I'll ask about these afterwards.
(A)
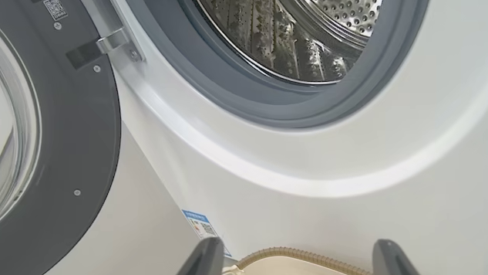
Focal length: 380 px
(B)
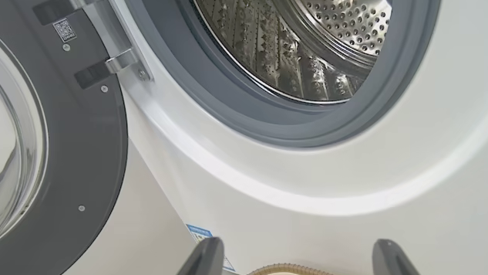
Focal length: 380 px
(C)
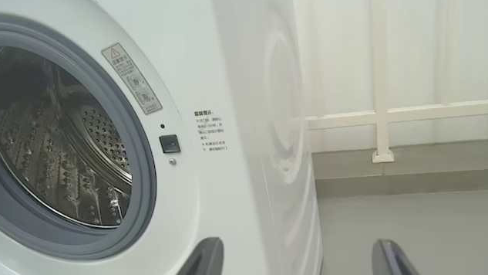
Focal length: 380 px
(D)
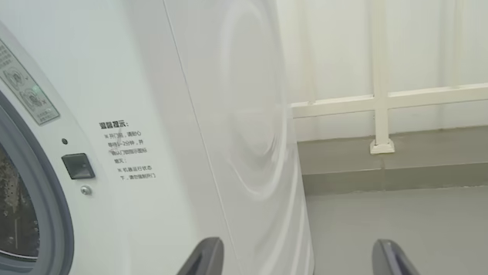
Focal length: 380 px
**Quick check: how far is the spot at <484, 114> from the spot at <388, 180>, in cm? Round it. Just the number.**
43

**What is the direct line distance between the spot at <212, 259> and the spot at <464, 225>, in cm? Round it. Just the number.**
96

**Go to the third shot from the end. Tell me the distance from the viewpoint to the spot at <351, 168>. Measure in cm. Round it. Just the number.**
39

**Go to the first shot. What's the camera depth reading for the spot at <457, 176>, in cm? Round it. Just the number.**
30

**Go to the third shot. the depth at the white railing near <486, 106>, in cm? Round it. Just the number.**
120

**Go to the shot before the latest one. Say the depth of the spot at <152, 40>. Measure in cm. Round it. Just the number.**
43

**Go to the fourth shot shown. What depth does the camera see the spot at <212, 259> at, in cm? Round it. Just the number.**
9

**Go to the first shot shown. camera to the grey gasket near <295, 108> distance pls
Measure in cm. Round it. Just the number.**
41

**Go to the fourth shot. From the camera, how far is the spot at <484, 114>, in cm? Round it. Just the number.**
120

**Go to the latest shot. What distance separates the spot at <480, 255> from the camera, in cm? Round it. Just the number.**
75

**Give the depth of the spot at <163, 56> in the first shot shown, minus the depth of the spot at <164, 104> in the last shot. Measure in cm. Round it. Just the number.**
21

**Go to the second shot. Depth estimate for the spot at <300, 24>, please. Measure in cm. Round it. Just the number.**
75

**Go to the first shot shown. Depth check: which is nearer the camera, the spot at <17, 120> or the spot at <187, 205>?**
spot at <17, 120>

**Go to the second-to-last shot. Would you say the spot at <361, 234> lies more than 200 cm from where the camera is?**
no

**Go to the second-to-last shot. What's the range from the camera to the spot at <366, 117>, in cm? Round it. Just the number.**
130

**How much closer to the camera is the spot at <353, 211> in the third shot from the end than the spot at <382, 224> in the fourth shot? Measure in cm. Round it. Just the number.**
55

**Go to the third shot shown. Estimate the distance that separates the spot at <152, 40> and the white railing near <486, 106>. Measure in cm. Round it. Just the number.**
117

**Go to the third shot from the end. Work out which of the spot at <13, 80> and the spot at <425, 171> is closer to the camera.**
spot at <425, 171>

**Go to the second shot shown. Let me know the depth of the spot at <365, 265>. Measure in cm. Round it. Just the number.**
43

